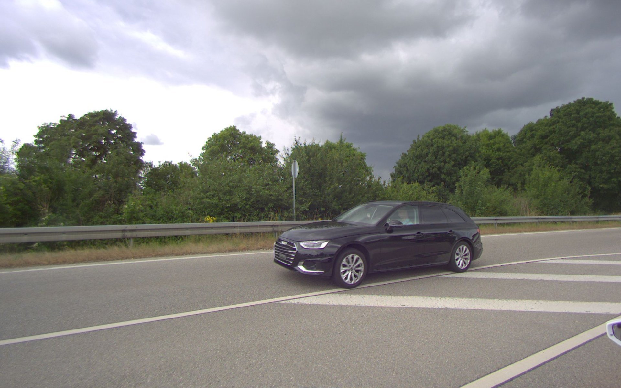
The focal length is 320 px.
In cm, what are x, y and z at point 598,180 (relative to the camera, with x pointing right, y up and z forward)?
(2626, 137, 2933)

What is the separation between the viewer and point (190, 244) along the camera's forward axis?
8.83m

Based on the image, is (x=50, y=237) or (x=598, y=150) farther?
(x=598, y=150)

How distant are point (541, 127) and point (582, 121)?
3.84m

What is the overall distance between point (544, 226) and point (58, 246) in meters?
21.3

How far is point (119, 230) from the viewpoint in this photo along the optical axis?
7863 mm

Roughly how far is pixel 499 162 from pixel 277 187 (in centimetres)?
3757

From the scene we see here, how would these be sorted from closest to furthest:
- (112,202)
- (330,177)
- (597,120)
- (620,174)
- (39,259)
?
(39,259), (112,202), (330,177), (620,174), (597,120)

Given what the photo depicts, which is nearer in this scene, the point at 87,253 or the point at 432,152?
the point at 87,253

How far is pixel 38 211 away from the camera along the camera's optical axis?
27.6 ft

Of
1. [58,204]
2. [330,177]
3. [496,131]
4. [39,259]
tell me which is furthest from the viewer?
[496,131]

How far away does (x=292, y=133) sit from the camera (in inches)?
575

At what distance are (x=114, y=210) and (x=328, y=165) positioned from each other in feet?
25.5

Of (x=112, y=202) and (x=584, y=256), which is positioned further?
(x=112, y=202)

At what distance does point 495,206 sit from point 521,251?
441 inches

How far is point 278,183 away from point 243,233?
241 cm

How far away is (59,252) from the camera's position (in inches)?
278

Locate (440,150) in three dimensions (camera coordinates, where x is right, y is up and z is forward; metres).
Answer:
(13.76, 4.80, 34.47)

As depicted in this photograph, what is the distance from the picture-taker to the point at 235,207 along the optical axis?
40.4 ft

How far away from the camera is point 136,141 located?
2847cm

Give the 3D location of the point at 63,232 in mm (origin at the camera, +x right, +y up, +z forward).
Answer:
(-5680, -804, 7262)

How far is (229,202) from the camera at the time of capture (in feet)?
35.5

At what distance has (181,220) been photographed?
32.5 ft
